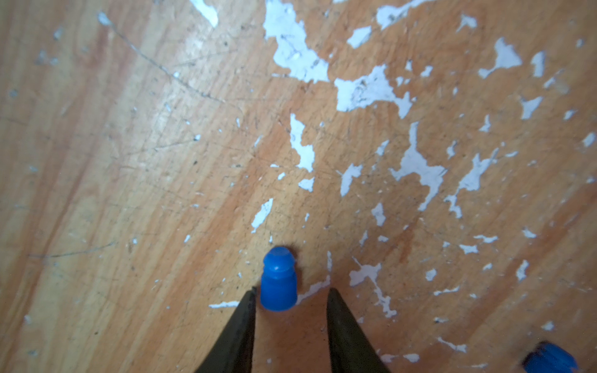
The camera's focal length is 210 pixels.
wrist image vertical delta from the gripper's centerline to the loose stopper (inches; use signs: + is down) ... -0.5
